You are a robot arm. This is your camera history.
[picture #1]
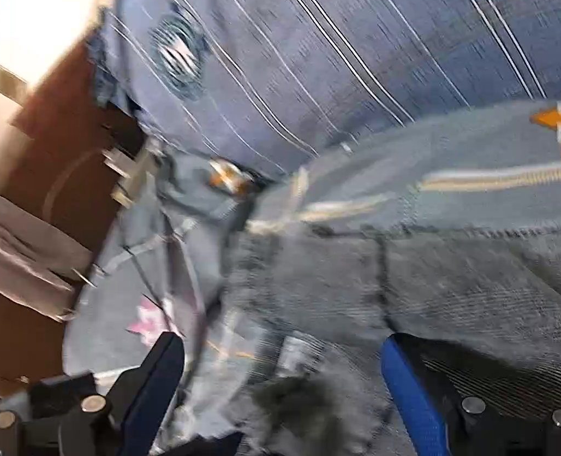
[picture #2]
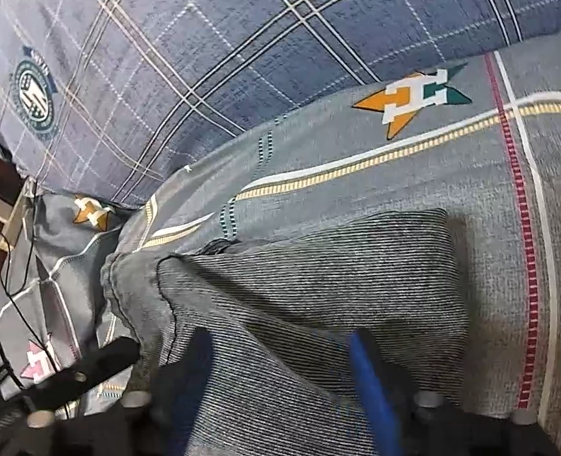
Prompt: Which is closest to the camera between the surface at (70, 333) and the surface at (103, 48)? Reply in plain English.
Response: Between the surface at (70, 333) and the surface at (103, 48), the one that comes first in depth is the surface at (103, 48).

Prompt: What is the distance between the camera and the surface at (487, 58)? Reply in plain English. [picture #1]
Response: The surface at (487, 58) lies at roughly 250 millimetres from the camera.

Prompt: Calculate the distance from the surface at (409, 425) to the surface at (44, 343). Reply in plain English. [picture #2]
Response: The Euclidean distance from the surface at (409, 425) to the surface at (44, 343) measures 533 millimetres.

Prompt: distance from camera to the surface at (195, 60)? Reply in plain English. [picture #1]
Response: The range from the camera to the surface at (195, 60) is 457 millimetres.

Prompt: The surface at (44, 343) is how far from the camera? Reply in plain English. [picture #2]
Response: Seen from the camera, the surface at (44, 343) lies at a depth of 402 millimetres.

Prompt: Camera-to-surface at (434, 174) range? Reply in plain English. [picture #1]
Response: The range from the camera to the surface at (434, 174) is 297 millimetres.

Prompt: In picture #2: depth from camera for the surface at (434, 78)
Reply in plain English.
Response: Looking through the camera, the surface at (434, 78) is about 249 millimetres away.

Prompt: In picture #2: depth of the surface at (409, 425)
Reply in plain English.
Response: The distance from the camera to the surface at (409, 425) is 67 millimetres.

